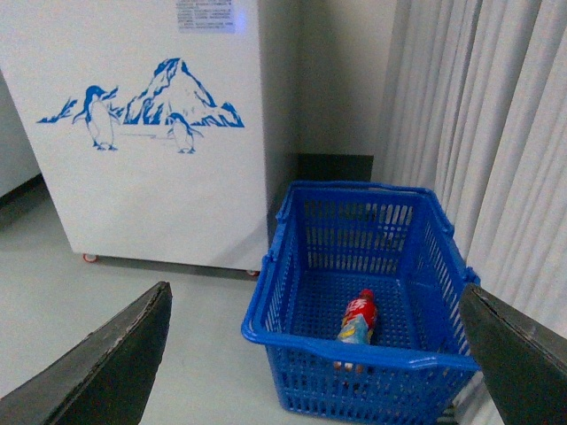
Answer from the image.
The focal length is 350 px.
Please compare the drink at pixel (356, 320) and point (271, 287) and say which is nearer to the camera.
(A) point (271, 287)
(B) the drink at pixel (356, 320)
A
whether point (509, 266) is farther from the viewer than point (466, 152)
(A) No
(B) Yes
A
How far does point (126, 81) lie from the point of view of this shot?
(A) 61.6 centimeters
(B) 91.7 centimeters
A
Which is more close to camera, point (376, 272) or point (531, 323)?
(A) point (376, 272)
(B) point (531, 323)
B
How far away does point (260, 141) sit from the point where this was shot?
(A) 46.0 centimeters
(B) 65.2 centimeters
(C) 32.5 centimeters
B
